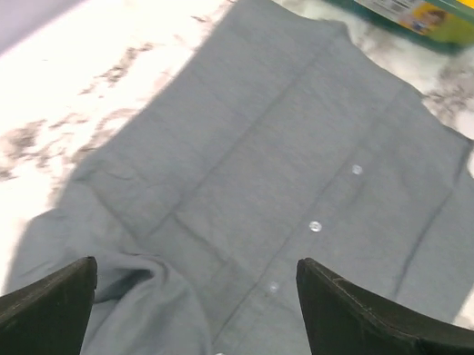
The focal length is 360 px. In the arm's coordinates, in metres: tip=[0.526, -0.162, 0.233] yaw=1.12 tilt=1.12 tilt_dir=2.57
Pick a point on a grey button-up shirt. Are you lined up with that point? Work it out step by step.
Grey button-up shirt: pixel (286, 151)
Where the gripper would land if lowered vertically: (160, 286)
Offset right in the image ≈ 0.142 m
Offset up in the image ≈ 0.153 m
Image right, in the arm's axes = (cos(yaw), sin(yaw)) = (cos(1.12), sin(1.12)) = (0.436, 0.900)
Image up, in the arm's axes = (-sin(yaw), cos(yaw)) = (-0.900, 0.436)
Move = offset right × image right + offset up × image up = 0.142 × (0.436, 0.900) + 0.153 × (-0.900, 0.436) = (-0.076, 0.195) m
New position = tip + move = (0.526, -0.162) + (-0.076, 0.195) = (0.450, 0.033) m
Distance to move = √((-0.076)² + 0.195²) = 0.209 m
Lined up (within 0.02 m)? 0.209 ≥ 0.02, so no
